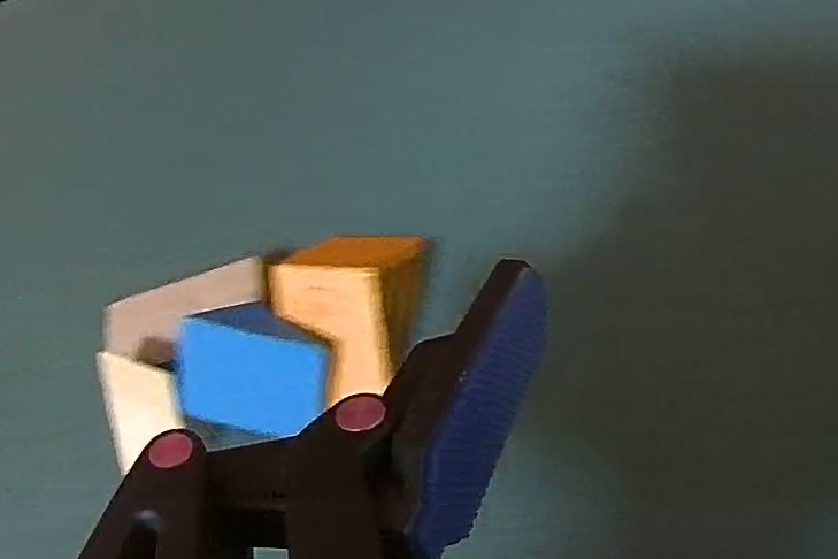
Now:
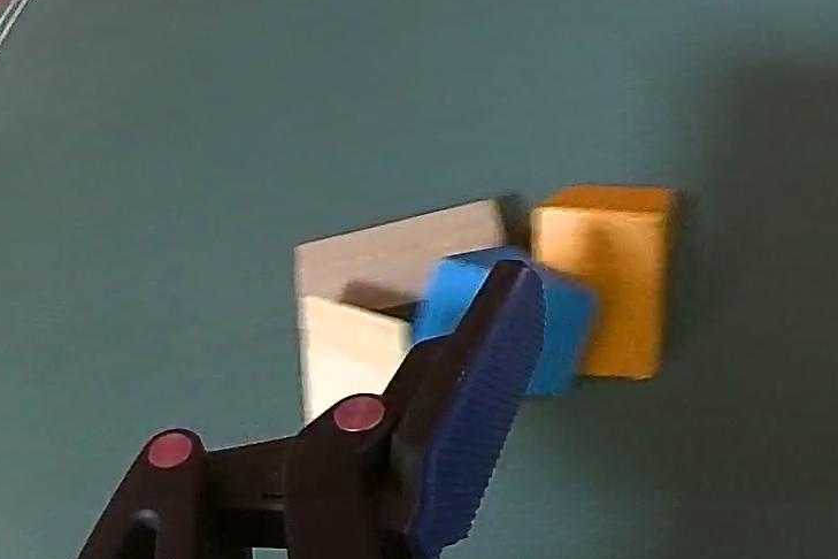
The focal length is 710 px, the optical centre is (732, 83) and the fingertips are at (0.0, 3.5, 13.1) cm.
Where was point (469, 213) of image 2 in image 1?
[238, 269]
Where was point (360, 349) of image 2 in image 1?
[149, 399]
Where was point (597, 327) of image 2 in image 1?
[330, 376]
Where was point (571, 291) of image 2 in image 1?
[307, 343]
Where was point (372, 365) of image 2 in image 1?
[157, 412]
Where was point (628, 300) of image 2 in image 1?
[354, 350]
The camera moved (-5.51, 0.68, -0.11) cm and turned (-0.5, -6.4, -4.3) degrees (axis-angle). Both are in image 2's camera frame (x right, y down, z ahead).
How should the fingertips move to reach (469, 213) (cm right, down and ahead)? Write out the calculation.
In image 1: (238, 269)
Lens distortion: too large to triangulate
Estimated depth ~ 17.8 cm
Right of the camera ~ -7.0 cm
Down from the camera ~ 3.4 cm
Offset = (right, down, depth) - fingertips = (-7.0, 3.4, 17.8) - (0.0, 3.5, 13.1) = (-7.0, -0.1, 4.7) cm
If I closed now, would that point be between the fingertips? no
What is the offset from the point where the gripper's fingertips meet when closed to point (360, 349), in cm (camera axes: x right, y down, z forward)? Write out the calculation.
In image 1: (149, 399)
Lens distortion: too large to triangulate
Estimated depth ~ 13.7 cm
Right of the camera ~ -8.4 cm
Down from the camera ~ 6.0 cm
Offset = (right, down, depth) - fingertips = (-8.4, 6.0, 13.7) - (0.0, 3.5, 13.1) = (-8.4, 2.5, 0.6) cm
If I closed now, would that point be between the fingertips? no
